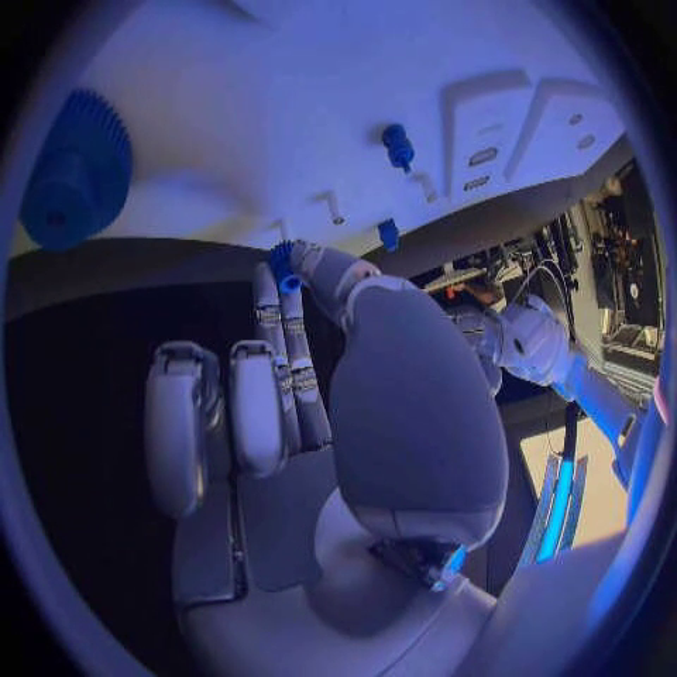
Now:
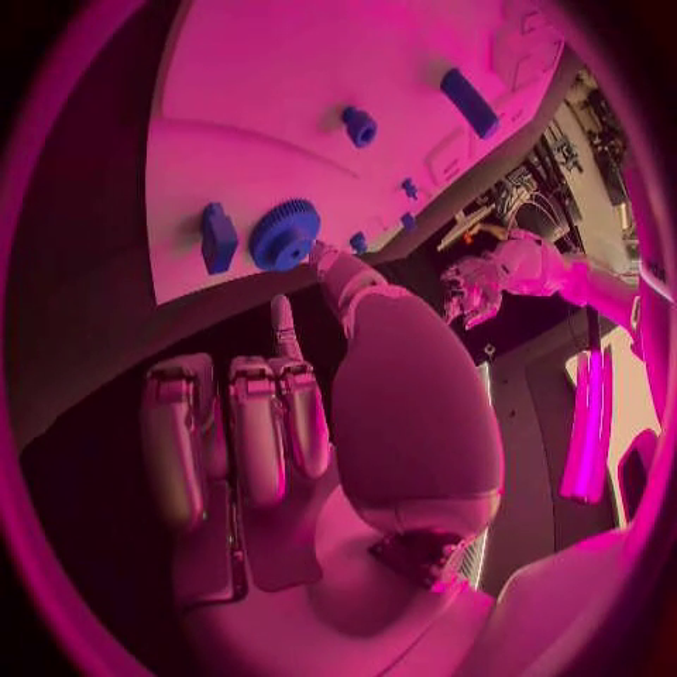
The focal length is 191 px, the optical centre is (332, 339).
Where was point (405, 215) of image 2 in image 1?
[386, 222]
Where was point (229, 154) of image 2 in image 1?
out of view
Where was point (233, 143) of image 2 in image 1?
out of view
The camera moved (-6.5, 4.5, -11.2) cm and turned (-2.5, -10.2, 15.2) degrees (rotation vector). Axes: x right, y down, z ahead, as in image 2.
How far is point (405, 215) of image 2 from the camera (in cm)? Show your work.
Match in image 1: (386, 222)
Lens distortion: too large to triangulate
Depth by eye ≈ 27.9 cm
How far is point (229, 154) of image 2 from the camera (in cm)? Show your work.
Match in image 1: out of view, so can't triangulate
Depth by eye ≈ 6.6 cm
